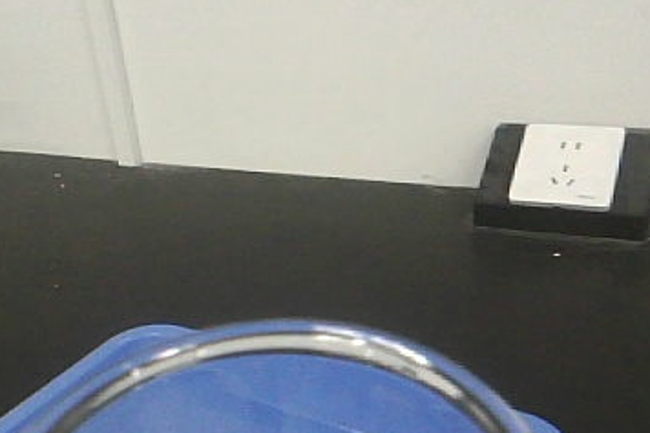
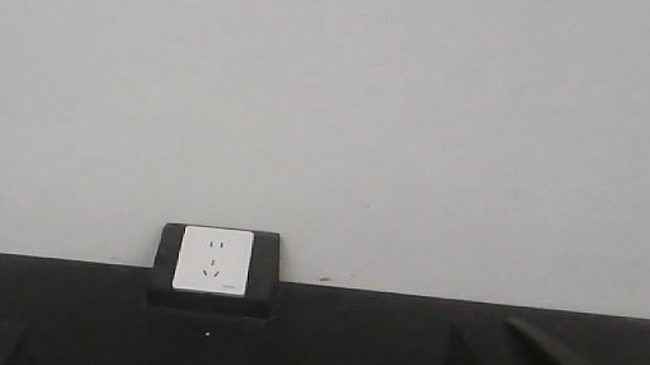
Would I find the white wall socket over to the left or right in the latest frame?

Left.

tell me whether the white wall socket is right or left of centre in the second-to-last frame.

Right.

